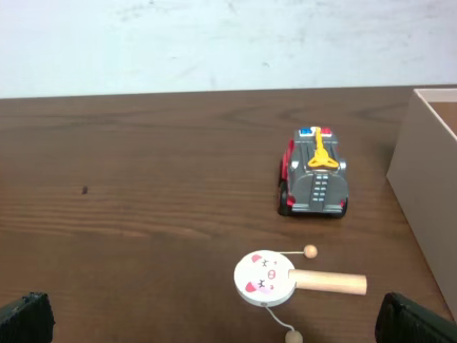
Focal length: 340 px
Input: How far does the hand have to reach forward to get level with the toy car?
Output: 20.8 centimeters
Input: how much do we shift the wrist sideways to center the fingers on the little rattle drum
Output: 4.9 centimeters right
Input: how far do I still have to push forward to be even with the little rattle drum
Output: 14.8 centimeters
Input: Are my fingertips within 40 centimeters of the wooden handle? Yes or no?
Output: Yes
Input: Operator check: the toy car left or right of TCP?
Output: Right
